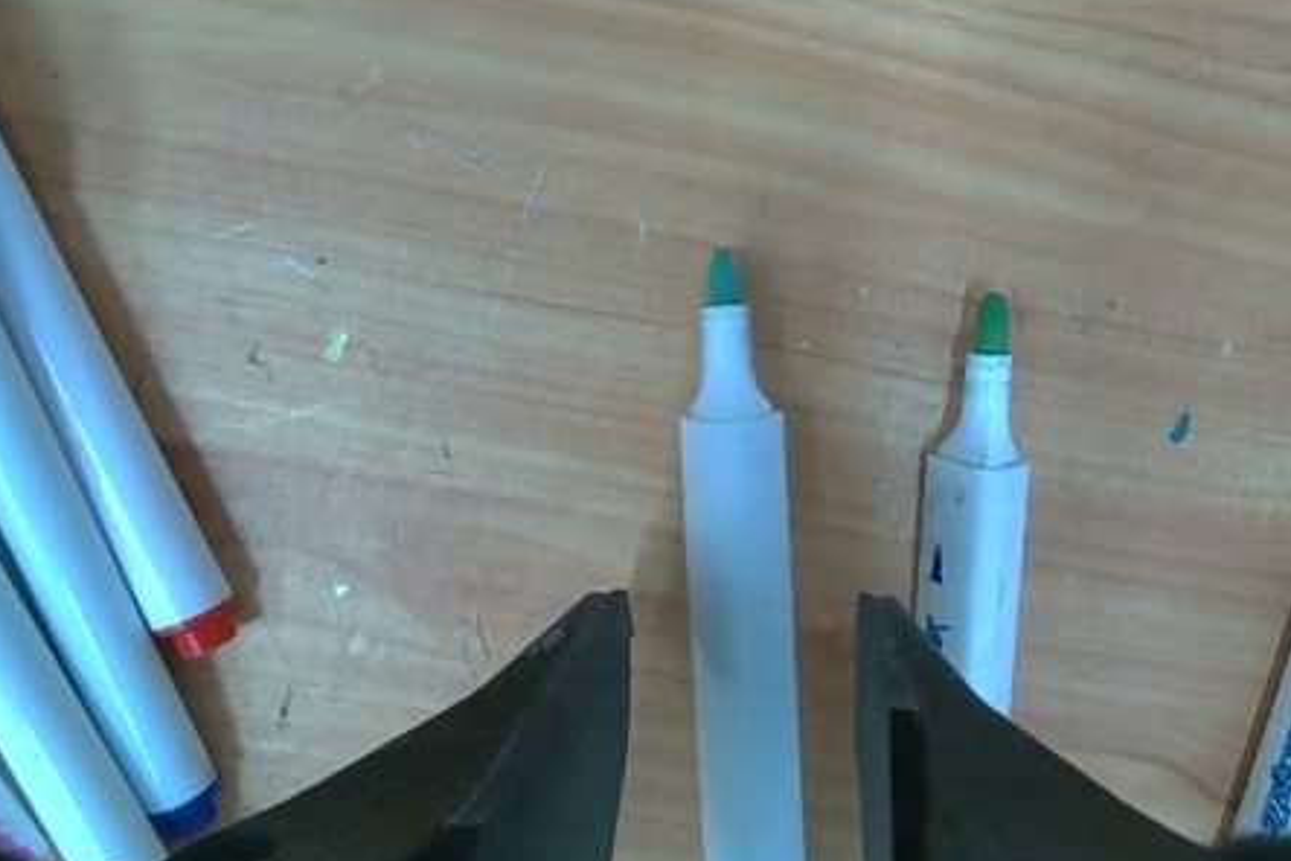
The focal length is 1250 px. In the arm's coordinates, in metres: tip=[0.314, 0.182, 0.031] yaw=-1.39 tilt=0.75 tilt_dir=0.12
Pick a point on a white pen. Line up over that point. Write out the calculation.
White pen: at (737, 539)
Spot straight below the gripper: (740, 623)
Error right in the image ≈ 0.000 m
Error up in the image ≈ 0.010 m
Image right, in the arm's axes = (cos(yaw), sin(yaw)) = (cos(-1.39), sin(-1.39)) = (0.180, -0.984)
Image up, in the arm's axes = (-sin(yaw), cos(yaw)) = (0.984, 0.180)
Move = error right × image right + error up × image up = 0.000 × (0.180, -0.984) + 0.010 × (0.984, 0.180) = (0.010, 0.002) m
Target = tip + move = (0.314, 0.182) + (0.010, 0.002) = (0.324, 0.184) m
Length of the move = √(0.010² + 0.002²) = 0.010 m
Lined up before moving (within 0.02 m)? 0.010 < 0.02, so yes
